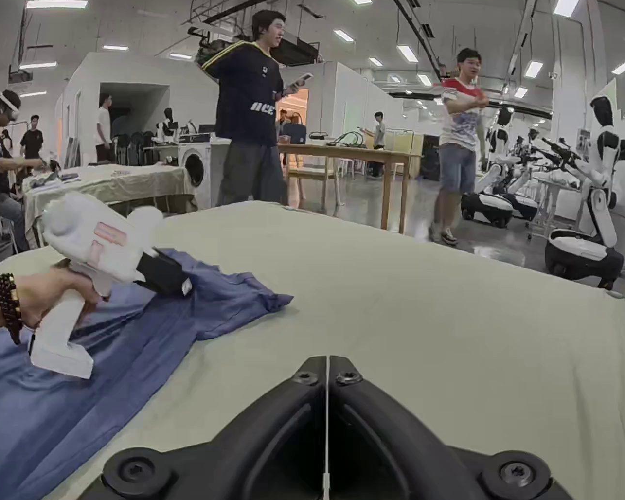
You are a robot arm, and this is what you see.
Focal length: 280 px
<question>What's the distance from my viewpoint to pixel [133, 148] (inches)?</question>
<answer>215.9 in</answer>
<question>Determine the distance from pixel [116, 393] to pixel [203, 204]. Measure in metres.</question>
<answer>2.612 m</answer>
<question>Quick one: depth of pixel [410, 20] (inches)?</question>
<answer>162.3 in</answer>
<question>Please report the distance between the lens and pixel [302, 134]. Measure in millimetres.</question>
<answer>2491 mm</answer>
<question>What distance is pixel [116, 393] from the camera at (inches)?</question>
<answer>10.2 in</answer>
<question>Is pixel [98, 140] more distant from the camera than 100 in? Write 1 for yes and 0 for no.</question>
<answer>1</answer>
